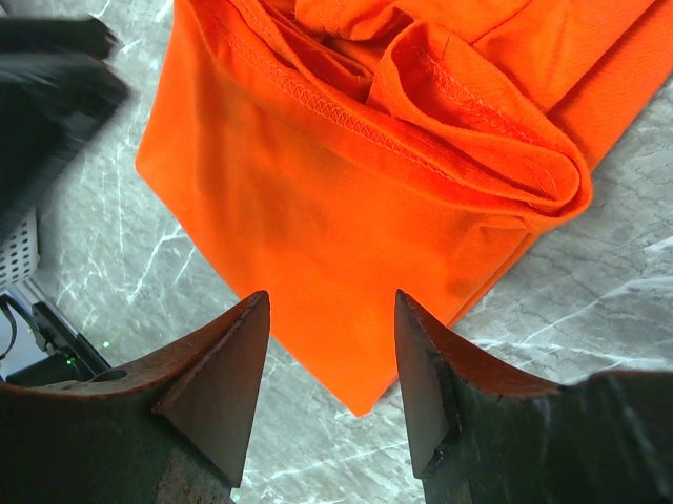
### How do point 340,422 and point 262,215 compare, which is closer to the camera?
point 262,215

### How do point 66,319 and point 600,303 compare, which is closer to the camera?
point 600,303

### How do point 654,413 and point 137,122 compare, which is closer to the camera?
point 654,413

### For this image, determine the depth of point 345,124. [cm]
around 15.5 centimetres

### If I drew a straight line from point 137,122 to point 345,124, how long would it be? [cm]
around 20.5 centimetres

